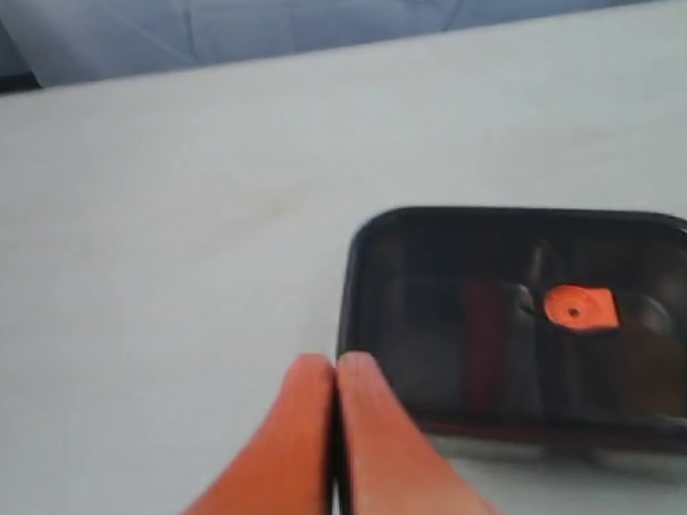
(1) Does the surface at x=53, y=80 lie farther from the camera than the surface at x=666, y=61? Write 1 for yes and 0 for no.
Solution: 1
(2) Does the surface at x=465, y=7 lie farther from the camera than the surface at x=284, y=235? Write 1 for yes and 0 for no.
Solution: 1
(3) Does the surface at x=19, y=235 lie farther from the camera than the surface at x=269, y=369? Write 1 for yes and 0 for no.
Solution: 1
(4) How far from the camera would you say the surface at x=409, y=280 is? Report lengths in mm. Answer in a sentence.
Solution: The surface at x=409, y=280 lies at roughly 470 mm from the camera.
